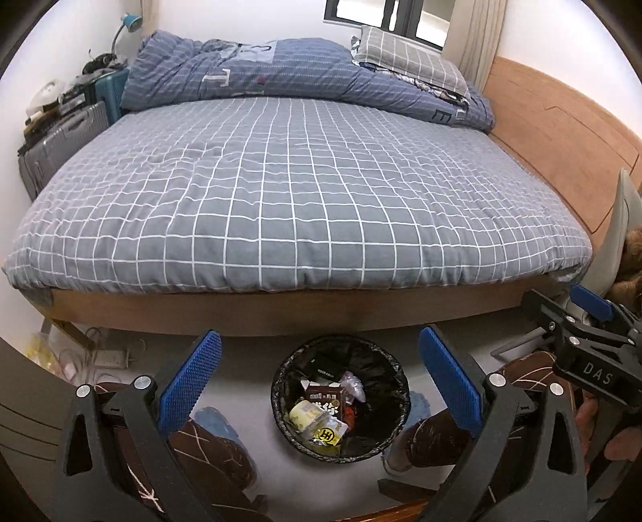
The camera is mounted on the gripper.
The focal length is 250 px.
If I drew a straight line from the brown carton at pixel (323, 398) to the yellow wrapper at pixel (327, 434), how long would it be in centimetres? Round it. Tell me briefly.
Looks like 10 centimetres.
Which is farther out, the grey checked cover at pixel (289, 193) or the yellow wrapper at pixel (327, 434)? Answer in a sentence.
The yellow wrapper is further.
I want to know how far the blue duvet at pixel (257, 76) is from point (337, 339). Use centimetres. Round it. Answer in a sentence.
It's about 105 centimetres.
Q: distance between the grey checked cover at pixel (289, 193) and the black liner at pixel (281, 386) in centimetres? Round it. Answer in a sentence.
It comes to 37 centimetres.
